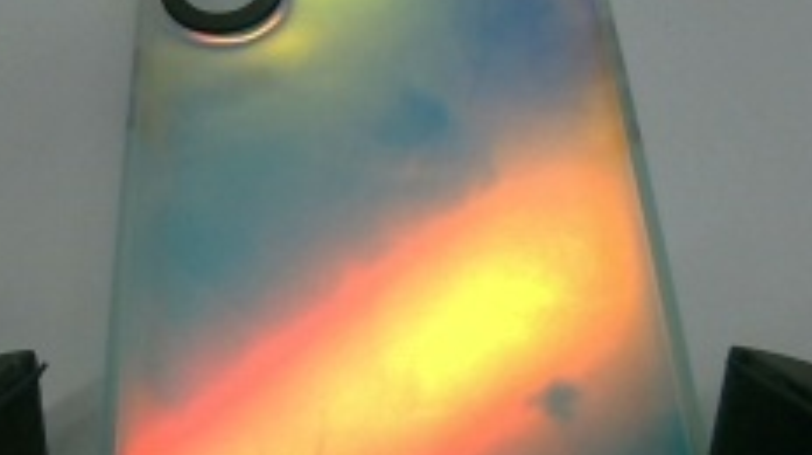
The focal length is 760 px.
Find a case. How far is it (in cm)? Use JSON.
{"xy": [393, 376], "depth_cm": 9.2}
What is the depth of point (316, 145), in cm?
10.5
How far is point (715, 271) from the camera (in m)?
0.113
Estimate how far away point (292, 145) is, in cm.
11.1
